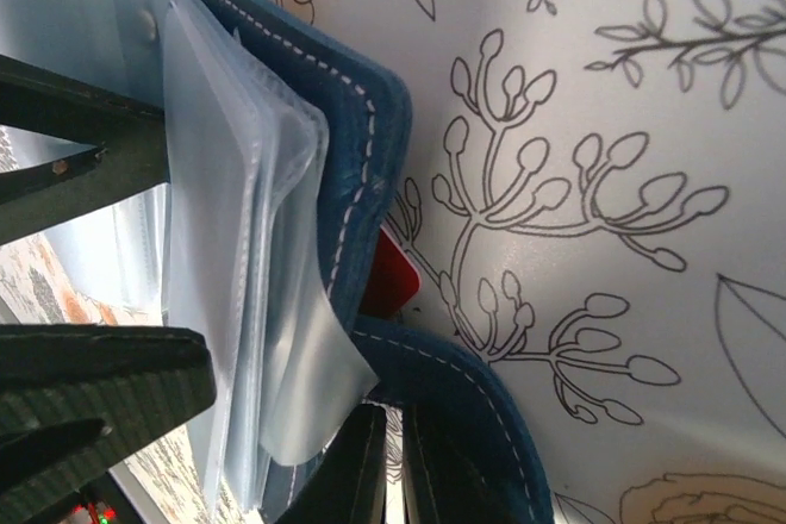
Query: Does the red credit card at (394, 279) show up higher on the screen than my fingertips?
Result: Yes.
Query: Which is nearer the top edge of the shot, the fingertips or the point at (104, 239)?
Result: The point at (104, 239).
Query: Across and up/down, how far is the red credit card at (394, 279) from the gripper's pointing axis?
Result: Left: 0.2 cm, up: 2.9 cm.
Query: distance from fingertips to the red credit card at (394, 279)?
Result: 3.0 cm.
